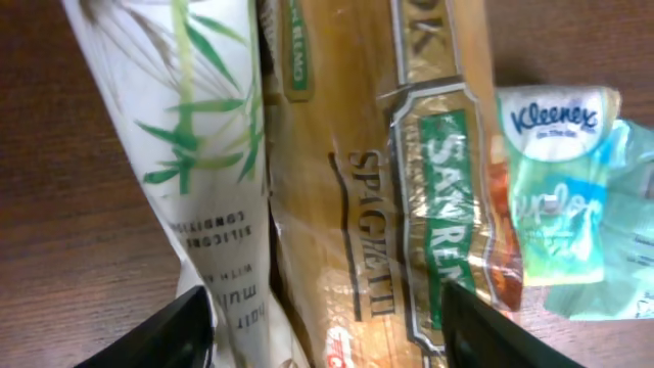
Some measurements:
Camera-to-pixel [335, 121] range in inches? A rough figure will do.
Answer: 3
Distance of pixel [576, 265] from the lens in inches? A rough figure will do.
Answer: 5
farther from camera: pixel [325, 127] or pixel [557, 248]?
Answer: pixel [557, 248]
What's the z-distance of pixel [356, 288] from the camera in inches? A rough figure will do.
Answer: 4
